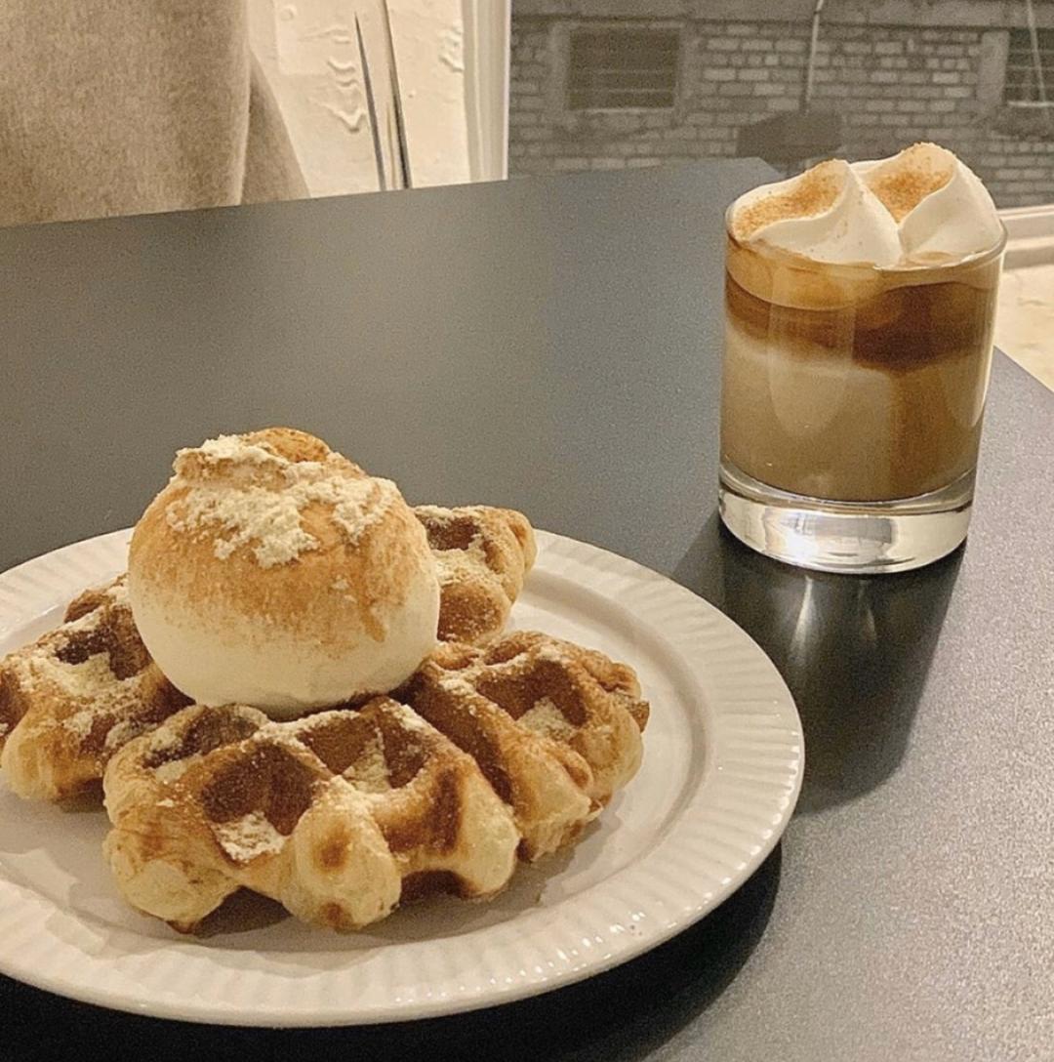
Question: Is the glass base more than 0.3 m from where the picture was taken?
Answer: Yes

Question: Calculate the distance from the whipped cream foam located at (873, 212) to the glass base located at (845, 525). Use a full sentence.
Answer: The whipped cream foam located at (873, 212) and the glass base located at (845, 525) are 0.087 m apart.

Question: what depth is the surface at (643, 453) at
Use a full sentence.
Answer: Relative to the camera, the surface at (643, 453) sits at a depth of 0.763 m.

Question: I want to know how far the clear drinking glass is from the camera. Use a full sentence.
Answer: The camera sees the clear drinking glass at a depth of 0.662 m.

